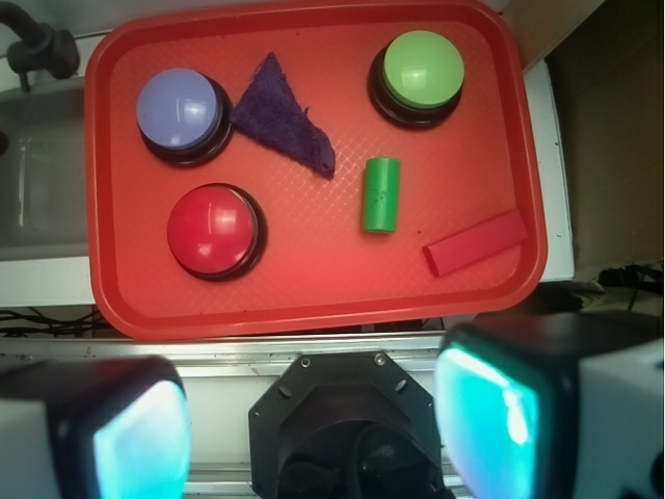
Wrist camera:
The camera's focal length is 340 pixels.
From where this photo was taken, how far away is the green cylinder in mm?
286 millimetres.
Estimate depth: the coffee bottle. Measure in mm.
Not found.
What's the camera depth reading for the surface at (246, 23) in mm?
313 millimetres.
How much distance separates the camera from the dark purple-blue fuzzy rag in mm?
301 millimetres.
